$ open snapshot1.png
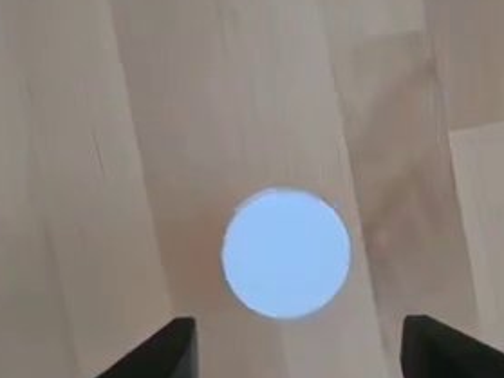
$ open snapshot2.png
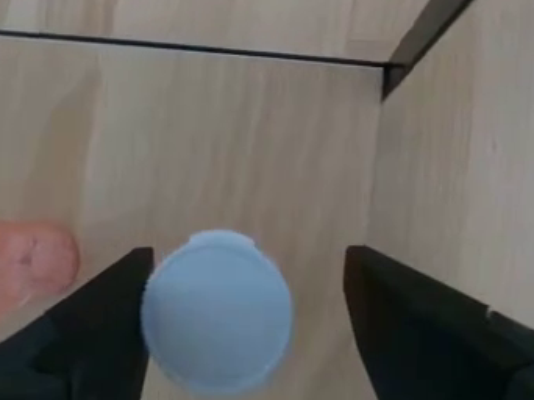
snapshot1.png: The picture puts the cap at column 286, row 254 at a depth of 0.20 meters.
